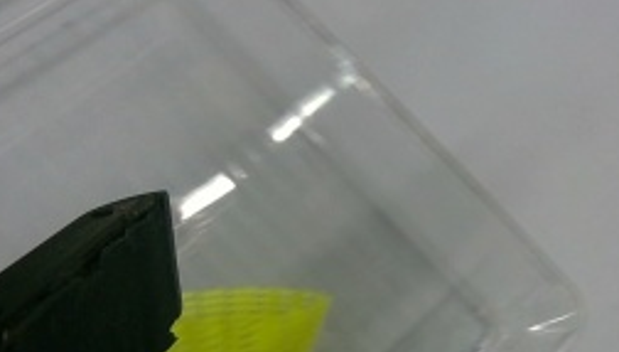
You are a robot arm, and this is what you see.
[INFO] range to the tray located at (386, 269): 22.8cm
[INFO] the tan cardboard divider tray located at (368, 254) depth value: not in frame
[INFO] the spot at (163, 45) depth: 26.5cm
